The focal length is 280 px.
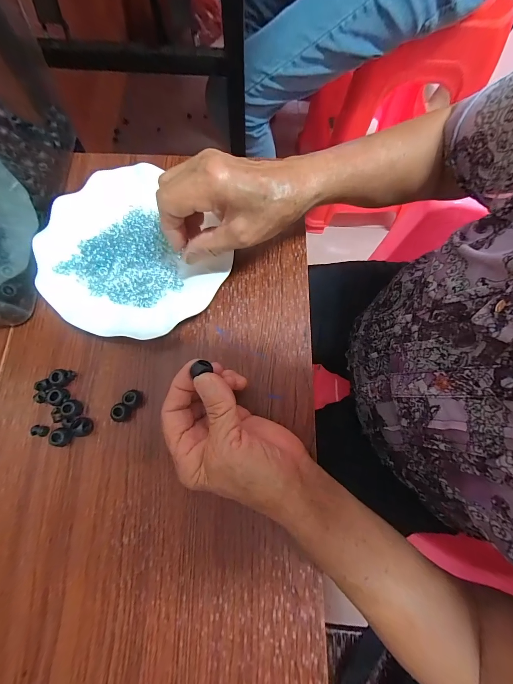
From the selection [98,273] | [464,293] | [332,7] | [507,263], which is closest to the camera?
[507,263]

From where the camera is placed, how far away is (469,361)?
20.7 cm

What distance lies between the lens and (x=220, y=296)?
0.929 feet

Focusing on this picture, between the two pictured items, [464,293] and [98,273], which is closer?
[464,293]

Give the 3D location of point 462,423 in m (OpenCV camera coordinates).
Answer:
(0.150, 0.059, 0.204)

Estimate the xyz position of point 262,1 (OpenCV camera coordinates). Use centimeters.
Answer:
(1.3, -78.7, 64.5)

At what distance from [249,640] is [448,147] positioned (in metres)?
0.43

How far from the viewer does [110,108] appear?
1011 millimetres

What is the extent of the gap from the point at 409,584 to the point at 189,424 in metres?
0.19

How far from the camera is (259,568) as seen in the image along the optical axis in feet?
0.70

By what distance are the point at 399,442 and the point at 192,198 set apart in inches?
11.57

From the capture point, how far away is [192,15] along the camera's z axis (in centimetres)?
121.4

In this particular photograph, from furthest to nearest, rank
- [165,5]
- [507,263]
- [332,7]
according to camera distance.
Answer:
[165,5], [332,7], [507,263]

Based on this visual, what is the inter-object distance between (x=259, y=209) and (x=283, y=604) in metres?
0.30

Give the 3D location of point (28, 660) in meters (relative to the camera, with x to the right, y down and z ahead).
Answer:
(-0.162, 0.226, 0.198)

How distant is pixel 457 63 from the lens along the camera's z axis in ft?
1.79

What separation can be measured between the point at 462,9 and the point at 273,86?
1.036ft

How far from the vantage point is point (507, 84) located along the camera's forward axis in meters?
0.21

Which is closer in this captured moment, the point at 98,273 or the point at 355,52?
the point at 98,273

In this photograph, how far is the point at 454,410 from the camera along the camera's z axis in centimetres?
21.2

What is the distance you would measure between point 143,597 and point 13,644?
0.09 meters

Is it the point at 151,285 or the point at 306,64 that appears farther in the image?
the point at 306,64

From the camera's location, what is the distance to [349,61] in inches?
19.49
